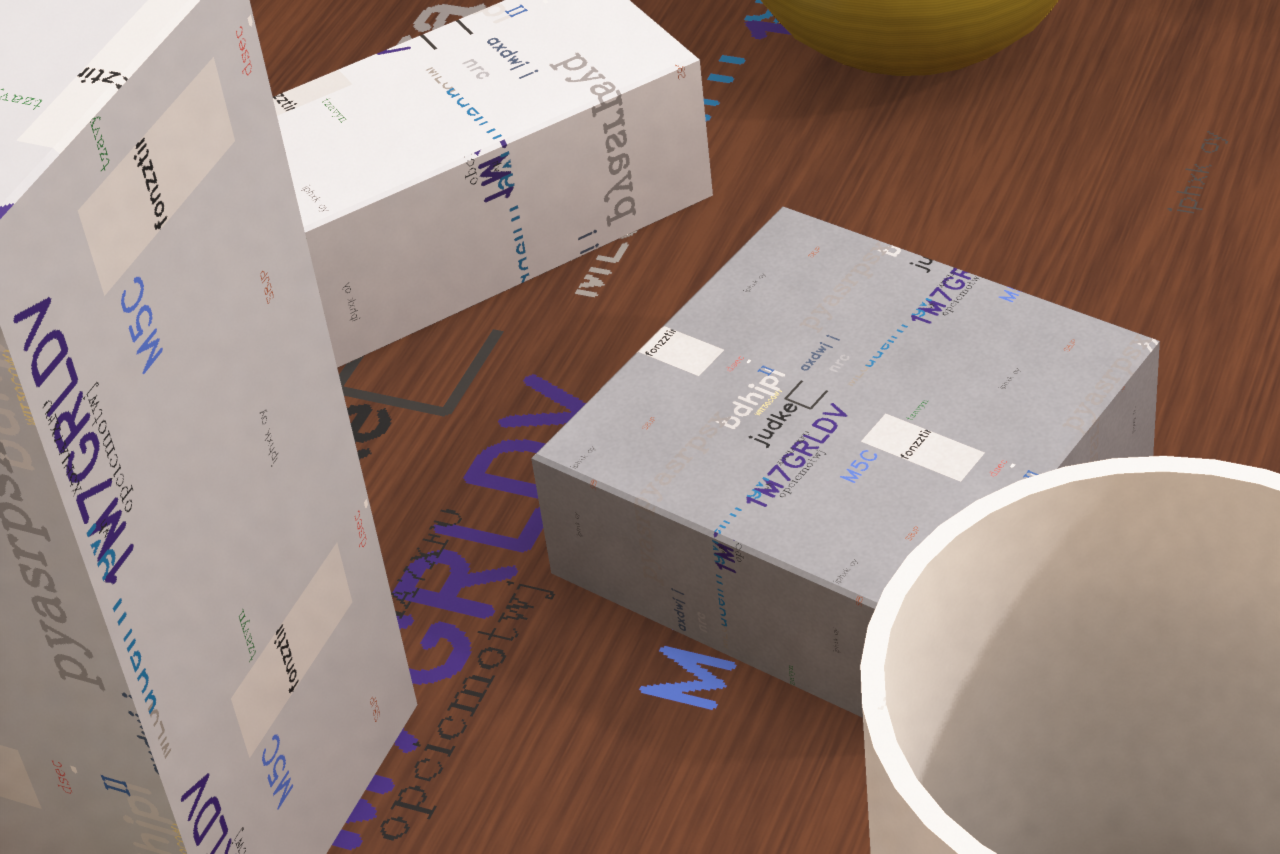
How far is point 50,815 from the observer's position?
0.40 metres

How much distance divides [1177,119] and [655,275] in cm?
12.2

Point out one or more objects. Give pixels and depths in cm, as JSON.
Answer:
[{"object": "box", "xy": [823, 441], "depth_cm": 44.9}]

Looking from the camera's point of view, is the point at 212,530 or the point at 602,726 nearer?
the point at 212,530

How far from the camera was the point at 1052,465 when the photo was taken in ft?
1.44

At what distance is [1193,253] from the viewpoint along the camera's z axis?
525mm

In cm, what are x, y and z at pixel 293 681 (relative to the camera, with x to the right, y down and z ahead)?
(-5.5, 4.1, 40.7)

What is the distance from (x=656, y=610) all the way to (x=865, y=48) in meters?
0.15

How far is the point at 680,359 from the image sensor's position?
469 mm

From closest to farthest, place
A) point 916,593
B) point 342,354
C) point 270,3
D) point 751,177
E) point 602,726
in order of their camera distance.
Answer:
1. point 916,593
2. point 602,726
3. point 342,354
4. point 751,177
5. point 270,3

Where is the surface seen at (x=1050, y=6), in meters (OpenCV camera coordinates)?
(0.090, -0.092, 0.556)

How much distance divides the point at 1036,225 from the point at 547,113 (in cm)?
10.6

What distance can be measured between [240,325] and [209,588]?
40 millimetres

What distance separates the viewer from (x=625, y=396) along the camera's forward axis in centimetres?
46.3

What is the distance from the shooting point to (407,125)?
20.49 inches

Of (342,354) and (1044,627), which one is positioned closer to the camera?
(1044,627)

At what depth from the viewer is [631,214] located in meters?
0.54

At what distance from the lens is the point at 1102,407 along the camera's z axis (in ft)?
1.47
